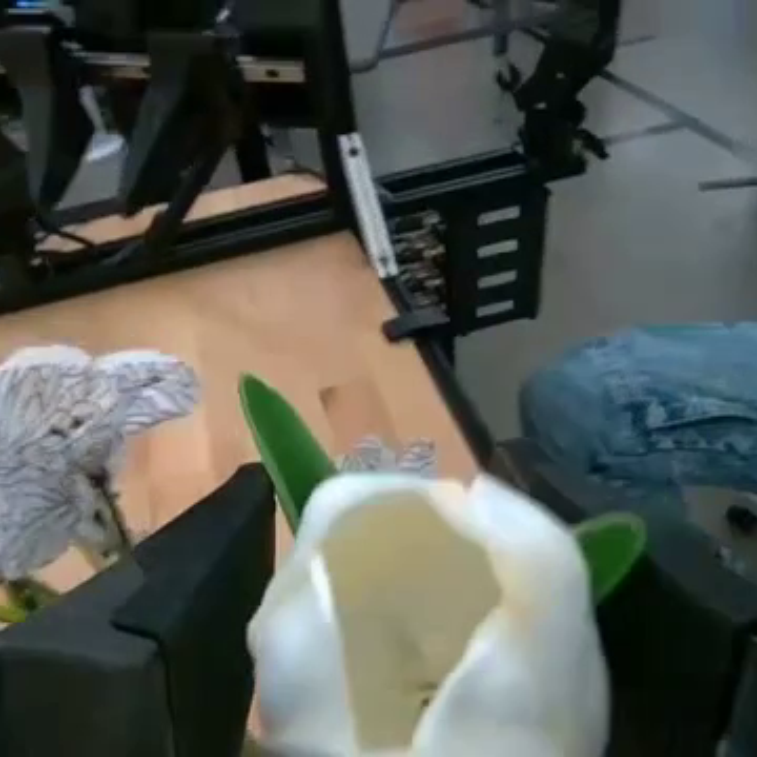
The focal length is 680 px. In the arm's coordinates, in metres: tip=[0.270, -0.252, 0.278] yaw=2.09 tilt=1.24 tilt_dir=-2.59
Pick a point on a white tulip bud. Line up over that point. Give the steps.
White tulip bud: pixel (417, 606)
Spot straight below the gripper: below the image
Error right in the image ≈ 0.000 m
Error up in the image ≈ -0.031 m, ignoring height (the point only appears above the landing spot because of the viewpoint)
Image right, in the arm's axes = (cos(yaw), sin(yaw)) = (cos(2.09), sin(2.09)) = (-0.496, 0.868)
Image up, in the arm's axes = (-sin(yaw), cos(yaw)) = (-0.868, -0.496)
Move = error right × image right + error up × image up = 0.000 × (-0.496, 0.868) + (-0.031) × (-0.868, -0.496) = (0.027, 0.015) m
Target = tip + move = (0.270, -0.252) + (0.027, 0.015) = (0.297, -0.237) m
Length of the move = √(0.027² + 0.015²) = 0.031 m
Lined up before the move (within 0.02 m)? 0.031 ≥ 0.02, so no
